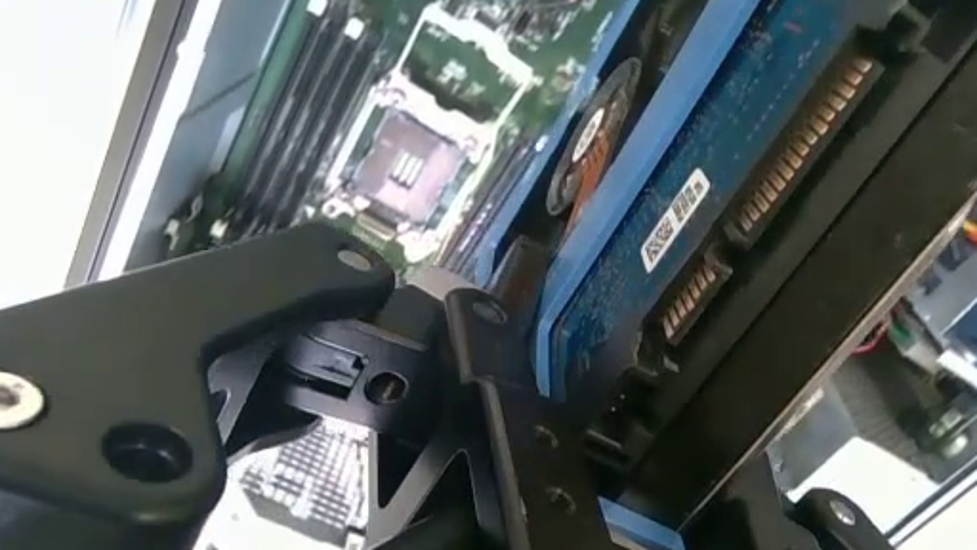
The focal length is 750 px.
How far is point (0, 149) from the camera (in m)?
0.462
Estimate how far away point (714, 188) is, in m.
0.096
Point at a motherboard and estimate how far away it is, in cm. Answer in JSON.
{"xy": [437, 37], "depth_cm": 40.7}
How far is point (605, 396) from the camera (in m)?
0.101
